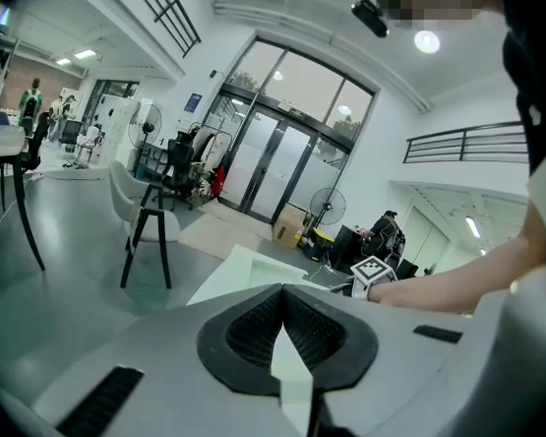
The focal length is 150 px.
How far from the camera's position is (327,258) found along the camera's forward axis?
3054 mm

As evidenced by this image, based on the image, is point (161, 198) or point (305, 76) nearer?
point (161, 198)

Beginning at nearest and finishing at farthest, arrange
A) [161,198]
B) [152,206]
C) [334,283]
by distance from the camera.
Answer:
[161,198] < [152,206] < [334,283]

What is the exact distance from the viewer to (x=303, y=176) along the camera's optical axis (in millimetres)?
3320

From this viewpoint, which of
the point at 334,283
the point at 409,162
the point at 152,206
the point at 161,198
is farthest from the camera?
the point at 409,162

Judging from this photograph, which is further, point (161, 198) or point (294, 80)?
point (294, 80)

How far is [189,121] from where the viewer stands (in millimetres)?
2661

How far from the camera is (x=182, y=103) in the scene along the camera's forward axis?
254.3 cm

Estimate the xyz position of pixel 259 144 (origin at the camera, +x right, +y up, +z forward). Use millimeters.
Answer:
(-321, 1679, 3133)

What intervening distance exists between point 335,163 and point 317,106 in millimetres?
1463

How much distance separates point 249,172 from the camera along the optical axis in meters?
3.275

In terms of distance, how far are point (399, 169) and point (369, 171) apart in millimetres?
850

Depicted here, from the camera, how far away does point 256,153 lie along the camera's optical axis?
3.177m

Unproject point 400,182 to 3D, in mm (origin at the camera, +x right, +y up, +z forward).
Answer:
(3011, 834, 2770)

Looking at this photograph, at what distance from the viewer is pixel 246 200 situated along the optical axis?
340.9 cm

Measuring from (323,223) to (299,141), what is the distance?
1964 millimetres

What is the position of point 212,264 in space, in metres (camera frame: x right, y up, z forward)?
(-0.636, -0.478, 1.465)

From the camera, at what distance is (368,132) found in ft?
9.122

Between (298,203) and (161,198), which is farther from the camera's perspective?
(298,203)

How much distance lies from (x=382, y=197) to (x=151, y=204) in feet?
15.320

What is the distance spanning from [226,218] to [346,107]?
12.661 feet

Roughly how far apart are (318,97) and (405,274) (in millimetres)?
5324

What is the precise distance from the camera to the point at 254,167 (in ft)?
10.673
